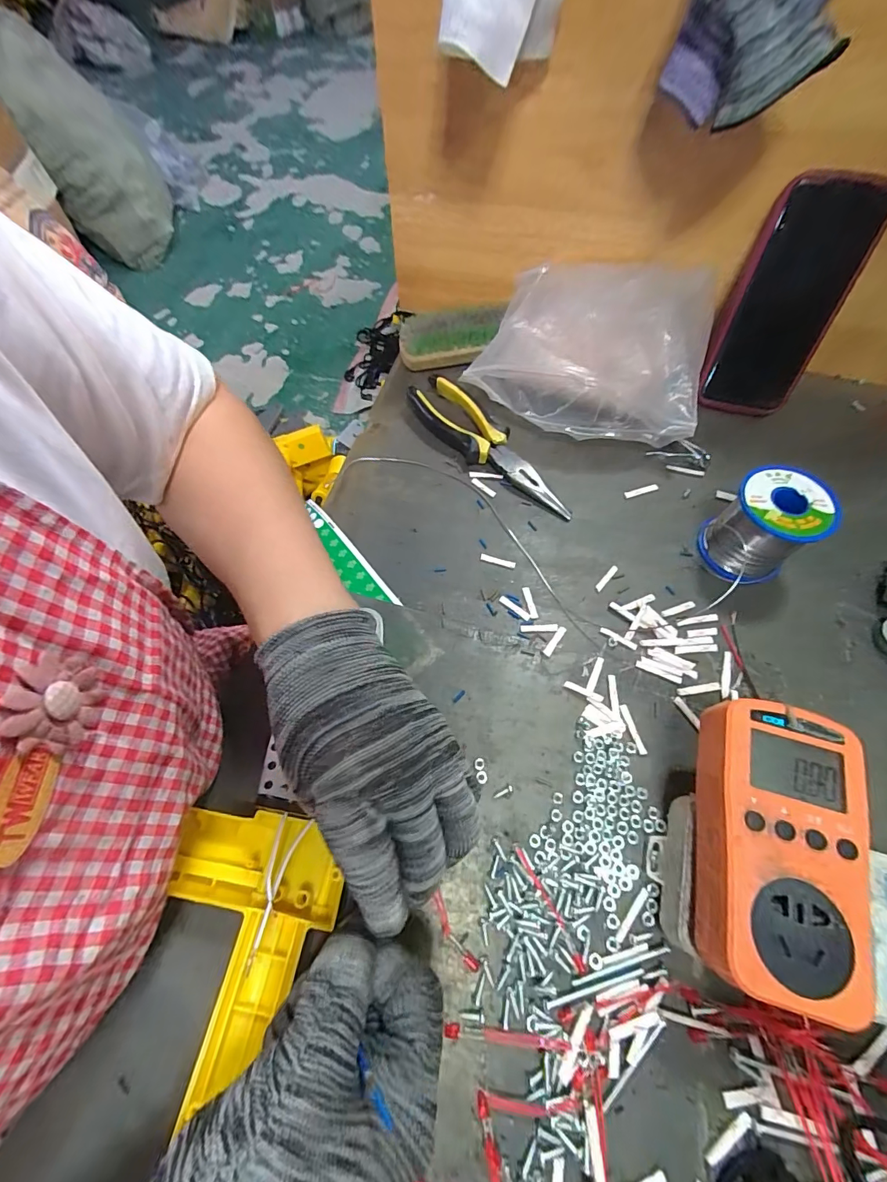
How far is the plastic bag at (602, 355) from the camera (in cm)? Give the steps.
Edge pixels: (462, 373), (701, 373)
Real size across the view ~ 22.6 cm
Size in the image = 701 - 462 = 239 px
Focal length ~ 440 px
Depth = focal length * real size / size in the image = 440 * 22.6 / 239 = 41.6 cm
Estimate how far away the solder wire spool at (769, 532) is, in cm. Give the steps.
Edge pixels: (704, 567), (823, 482)
Real size across the view ~ 11.3 cm
Size in the image = sqrt((823 - 704)**2 + (567 - 482)**2) = 146 px
Depth = focal length * real size / size in the image = 440 * 11.3 / 146 = 34.1 cm
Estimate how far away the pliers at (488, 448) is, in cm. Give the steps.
Edge pixels: (413, 385), (567, 521)
Real size across the view ~ 18.9 cm
Size in the image = sqrt((567 - 413)**2 + (521 - 385)**2) = 205 px
Depth = focal length * real size / size in the image = 440 * 18.9 / 205 = 40.6 cm
